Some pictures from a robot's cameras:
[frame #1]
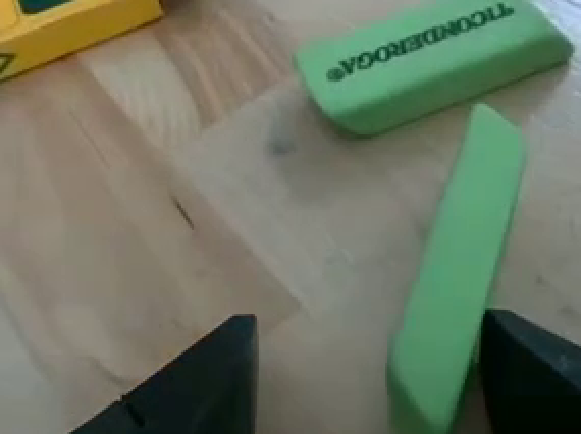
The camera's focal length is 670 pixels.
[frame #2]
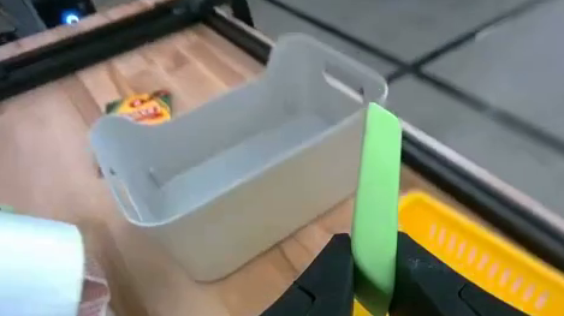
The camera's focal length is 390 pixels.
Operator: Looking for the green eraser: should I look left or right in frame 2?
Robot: Right.
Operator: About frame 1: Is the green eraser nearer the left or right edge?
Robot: Right.
